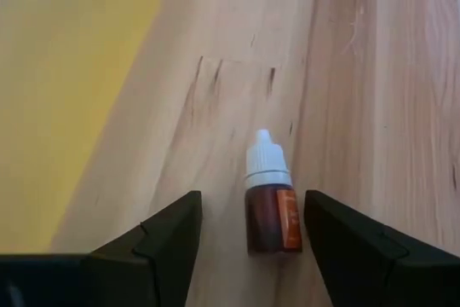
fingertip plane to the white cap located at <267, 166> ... 0.6 cm
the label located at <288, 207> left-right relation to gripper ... right
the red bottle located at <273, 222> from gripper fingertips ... 1.4 cm
